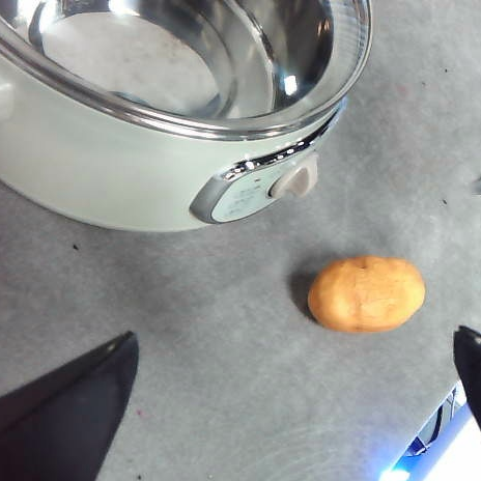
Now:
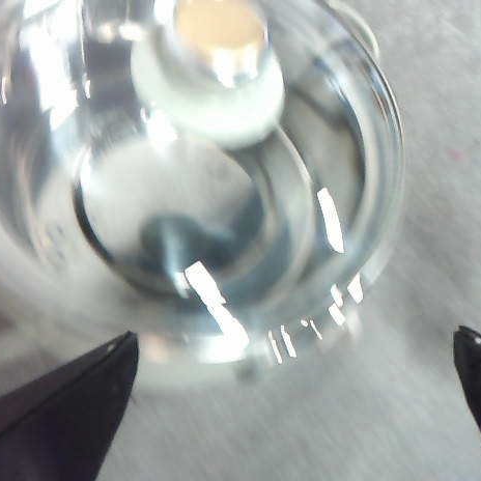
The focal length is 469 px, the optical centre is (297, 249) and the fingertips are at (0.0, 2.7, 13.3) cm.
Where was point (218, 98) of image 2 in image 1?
out of view
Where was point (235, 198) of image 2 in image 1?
[196, 89]
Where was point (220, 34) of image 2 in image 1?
out of view
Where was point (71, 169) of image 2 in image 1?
[32, 8]
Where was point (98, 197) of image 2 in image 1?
[59, 44]
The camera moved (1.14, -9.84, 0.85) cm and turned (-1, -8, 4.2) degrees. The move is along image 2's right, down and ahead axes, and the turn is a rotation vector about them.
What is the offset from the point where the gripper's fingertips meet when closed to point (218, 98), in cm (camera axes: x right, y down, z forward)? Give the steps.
In image 1: out of view, so can't triangulate
Depth by eye ~ 20.2 cm
Right of the camera = (x - centre x) * depth / focal length = (218 - 297) * 20.2 / 469 = -3.4 cm
Down from the camera = (y - centre y) * depth / focal length = (98 - 249) * 20.2 / 469 = -6.5 cm
Offset = (right, down, depth) - fingertips = (-3.4, -6.5, 20.2) - (0.0, 2.7, 13.3) = (-3.4, -9.2, 6.9) cm
Between the fingers? no
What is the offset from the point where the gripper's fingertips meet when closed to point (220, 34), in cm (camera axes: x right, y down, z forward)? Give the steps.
In image 1: out of view, so can't triangulate
Depth by eye ~ 19.7 cm
Right of the camera = (x - centre x) * depth / focal length = (220 - 297) * 19.7 / 469 = -3.2 cm
Down from the camera = (y - centre y) * depth / focal length = (34 - 249) * 19.7 / 469 = -9.0 cm
Offset = (right, down, depth) - fingertips = (-3.2, -9.0, 19.7) - (0.0, 2.7, 13.3) = (-3.2, -11.7, 6.4) cm
Between the fingers? no
